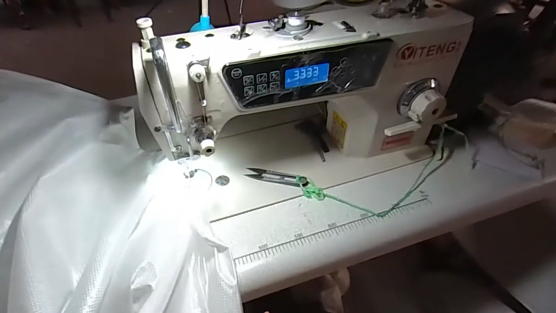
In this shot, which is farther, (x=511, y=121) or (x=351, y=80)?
(x=511, y=121)

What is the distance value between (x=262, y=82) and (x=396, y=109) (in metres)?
0.216

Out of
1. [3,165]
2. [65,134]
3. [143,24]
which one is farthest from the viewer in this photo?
[65,134]

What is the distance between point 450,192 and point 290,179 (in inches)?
9.16

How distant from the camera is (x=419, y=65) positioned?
42.5 cm

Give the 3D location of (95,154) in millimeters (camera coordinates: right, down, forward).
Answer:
(-269, -3, 439)

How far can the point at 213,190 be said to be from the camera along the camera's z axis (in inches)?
18.65

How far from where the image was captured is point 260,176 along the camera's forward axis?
0.496 m

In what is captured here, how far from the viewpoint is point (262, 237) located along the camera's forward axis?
41.6 cm

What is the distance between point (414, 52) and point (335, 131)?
17.0 cm

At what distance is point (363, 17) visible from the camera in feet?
1.352

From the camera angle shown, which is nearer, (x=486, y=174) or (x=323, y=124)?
(x=486, y=174)

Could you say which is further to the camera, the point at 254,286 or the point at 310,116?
the point at 310,116

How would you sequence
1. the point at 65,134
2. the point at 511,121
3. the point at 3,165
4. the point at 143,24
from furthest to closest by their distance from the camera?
the point at 511,121, the point at 65,134, the point at 3,165, the point at 143,24

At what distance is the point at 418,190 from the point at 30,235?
19.46 inches

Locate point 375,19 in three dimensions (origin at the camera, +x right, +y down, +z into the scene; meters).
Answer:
(0.124, -0.176, 0.406)

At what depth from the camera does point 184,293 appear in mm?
317

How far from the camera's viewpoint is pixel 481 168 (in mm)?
484

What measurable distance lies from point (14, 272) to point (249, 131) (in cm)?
38.5

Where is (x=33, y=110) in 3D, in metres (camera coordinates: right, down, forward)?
(-0.382, -0.071, 0.457)

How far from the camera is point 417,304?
67.4 centimetres

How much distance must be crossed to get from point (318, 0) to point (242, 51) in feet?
1.449

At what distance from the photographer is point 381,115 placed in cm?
46.5
